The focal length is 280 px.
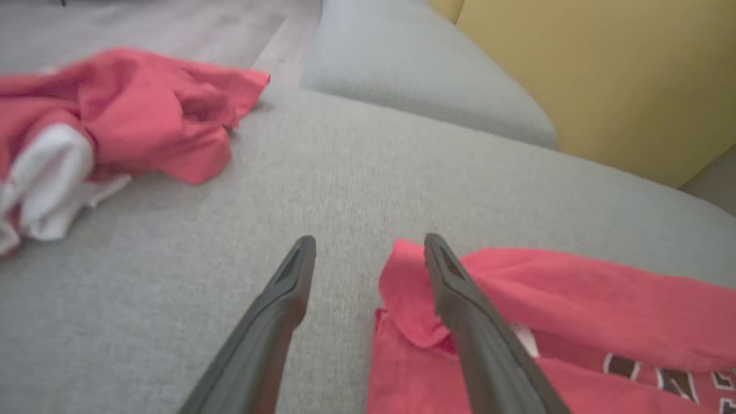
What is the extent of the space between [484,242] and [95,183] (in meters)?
0.25

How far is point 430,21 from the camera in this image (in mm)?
951

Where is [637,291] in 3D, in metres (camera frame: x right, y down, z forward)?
(0.194, 0.052, 0.195)

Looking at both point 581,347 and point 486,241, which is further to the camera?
point 486,241

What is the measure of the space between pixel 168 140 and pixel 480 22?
132.5 cm

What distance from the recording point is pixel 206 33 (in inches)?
52.96

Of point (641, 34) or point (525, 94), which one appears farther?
point (525, 94)

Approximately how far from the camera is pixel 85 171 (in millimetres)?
140

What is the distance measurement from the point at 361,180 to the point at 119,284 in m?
0.16

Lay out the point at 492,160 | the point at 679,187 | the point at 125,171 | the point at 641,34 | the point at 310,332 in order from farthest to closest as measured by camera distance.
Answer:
the point at 679,187, the point at 641,34, the point at 492,160, the point at 125,171, the point at 310,332

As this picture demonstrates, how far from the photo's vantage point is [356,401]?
12.6 cm

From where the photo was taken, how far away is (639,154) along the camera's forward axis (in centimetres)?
56.5

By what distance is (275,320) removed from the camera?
0.230 ft

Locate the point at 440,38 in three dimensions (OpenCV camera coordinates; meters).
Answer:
(0.199, -0.504, 0.772)

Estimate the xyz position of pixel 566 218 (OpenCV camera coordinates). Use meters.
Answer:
(0.185, -0.001, 0.259)

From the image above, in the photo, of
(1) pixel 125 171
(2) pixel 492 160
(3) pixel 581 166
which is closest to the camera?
(1) pixel 125 171

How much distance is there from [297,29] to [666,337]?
216.1 centimetres

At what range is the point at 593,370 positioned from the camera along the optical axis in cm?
15.4

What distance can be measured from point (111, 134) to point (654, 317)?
0.36m

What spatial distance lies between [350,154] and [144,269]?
0.554 feet

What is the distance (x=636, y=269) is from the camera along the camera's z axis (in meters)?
0.20

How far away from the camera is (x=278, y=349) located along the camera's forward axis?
0.221 ft

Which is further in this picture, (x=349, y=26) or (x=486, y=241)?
(x=349, y=26)
